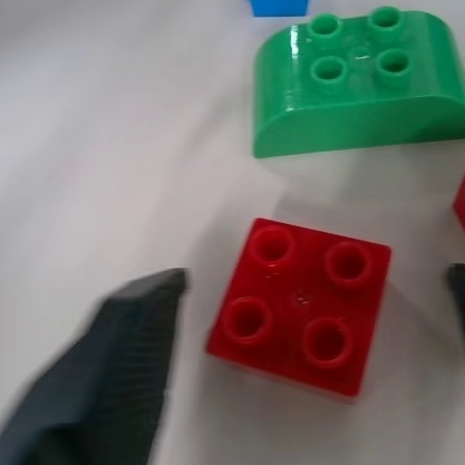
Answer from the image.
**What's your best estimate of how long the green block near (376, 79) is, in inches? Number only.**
2.1

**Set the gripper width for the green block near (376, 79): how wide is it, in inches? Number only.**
1.3

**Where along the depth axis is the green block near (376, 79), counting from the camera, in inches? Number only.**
4.3

